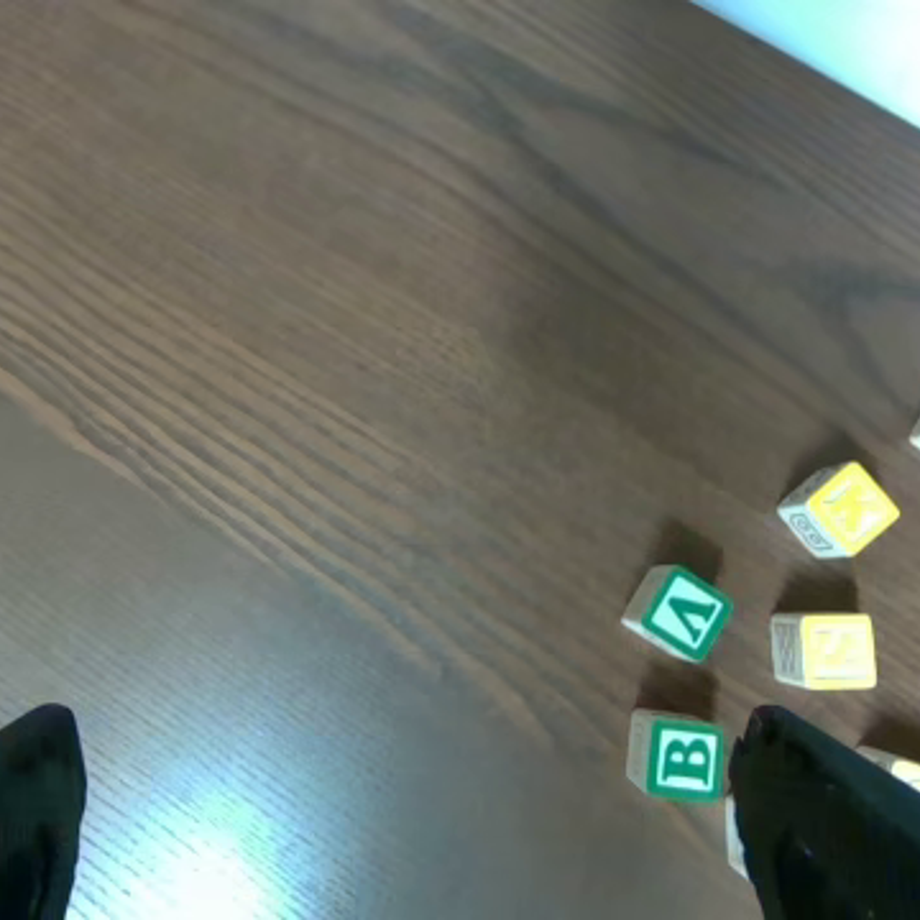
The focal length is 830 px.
Q: With the camera looking straight north, which compass direction, east or west, leads from the green-edged cube at [678, 614] toward the yellow block at [852, 507]?
(1) west (2) east
A: 2
Q: If the green-edged cube at [678, 614] and the yellow block at [852, 507] exchange spots in this image, where does the yellow block at [852, 507] sit relative to the green-edged cube at [678, 614], left or right?
(1) left (2) right
A: 1
